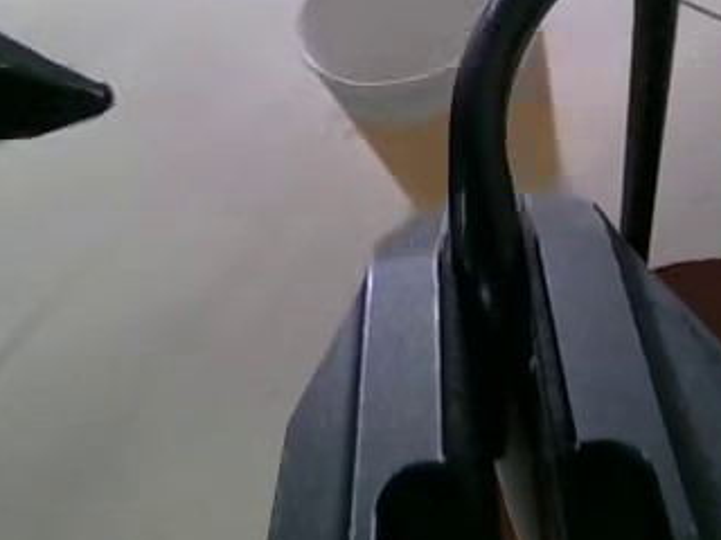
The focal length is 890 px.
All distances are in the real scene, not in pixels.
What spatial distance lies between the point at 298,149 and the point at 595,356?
320 millimetres

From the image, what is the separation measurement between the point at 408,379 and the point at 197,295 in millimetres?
293

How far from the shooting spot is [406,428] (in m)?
0.067

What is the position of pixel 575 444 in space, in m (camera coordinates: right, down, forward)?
(0.015, 0.012, 0.063)

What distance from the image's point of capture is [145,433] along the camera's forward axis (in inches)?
12.95

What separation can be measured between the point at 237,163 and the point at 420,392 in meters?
0.329

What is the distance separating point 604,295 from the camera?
7.3 centimetres

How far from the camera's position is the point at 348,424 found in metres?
0.069

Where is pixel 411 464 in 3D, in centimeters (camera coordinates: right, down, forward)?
(0.4, 1.4, 6.5)

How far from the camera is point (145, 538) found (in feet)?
0.997

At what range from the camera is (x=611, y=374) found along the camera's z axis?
6.6 cm

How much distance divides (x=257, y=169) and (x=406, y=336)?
0.315 meters

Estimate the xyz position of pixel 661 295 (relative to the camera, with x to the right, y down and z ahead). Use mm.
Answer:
(25, 2, 74)

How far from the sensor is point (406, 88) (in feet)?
0.780

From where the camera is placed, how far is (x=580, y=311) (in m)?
0.071

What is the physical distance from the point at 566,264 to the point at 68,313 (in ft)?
1.077

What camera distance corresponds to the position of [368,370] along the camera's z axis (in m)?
0.072

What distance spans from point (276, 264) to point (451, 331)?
0.913 ft
